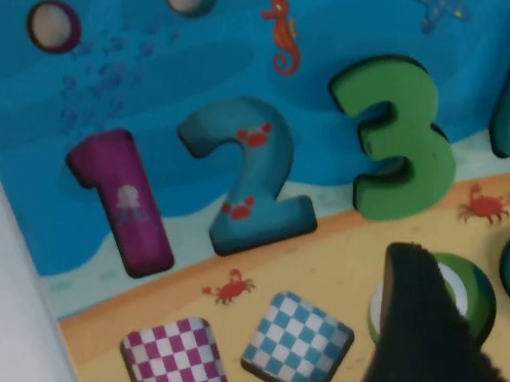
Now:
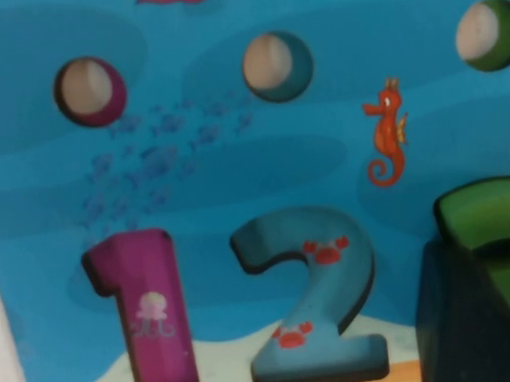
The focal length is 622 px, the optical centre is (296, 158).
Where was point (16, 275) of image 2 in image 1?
[17, 180]
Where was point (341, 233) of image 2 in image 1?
[264, 120]
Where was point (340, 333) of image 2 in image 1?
[275, 198]
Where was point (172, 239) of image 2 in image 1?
[133, 136]
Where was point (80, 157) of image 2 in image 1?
[53, 80]
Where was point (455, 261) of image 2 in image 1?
on the gripper
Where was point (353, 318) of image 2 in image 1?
[283, 185]
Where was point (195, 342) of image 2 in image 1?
[164, 219]
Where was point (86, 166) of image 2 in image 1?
[58, 87]
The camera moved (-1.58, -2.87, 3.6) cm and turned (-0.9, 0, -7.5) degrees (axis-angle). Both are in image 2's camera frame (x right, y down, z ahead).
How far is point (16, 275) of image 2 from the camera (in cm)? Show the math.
In image 1: (17, 180)
Lens distortion: small
Without the rotation = (17, 180) rotated by (0.9, 0, 7.5) degrees = (17, 134)
Shift in y = 134 - 275 = -141 px
Pixels from centre = 134 - 158 = -24 px
Depth = (focal length * move down - pixels from centre * move ahead) / shift = (622 * (-2.87) - (-24) * 3.6) / (-141) = (-1785.14 - (-86.4)) / (-141) = -1698.74 / (-141) = 12.0 cm
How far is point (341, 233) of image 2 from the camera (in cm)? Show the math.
In image 1: (264, 120)
Lens distortion: small
Without the rotation = (264, 120) rotated by (0.9, 0, 7.5) degrees = (270, 106)
Shift in y = 106 - 233 = -127 px
Pixels from centre = 106 - 158 = -52 px
Depth = (focal length * move down - pixels from centre * move ahead) / shift = (622 * (-2.87) - (-52) * 3.6) / (-127) = (-1785.14 - (-187.2)) / (-127) = -1597.94 / (-127) = 12.6 cm
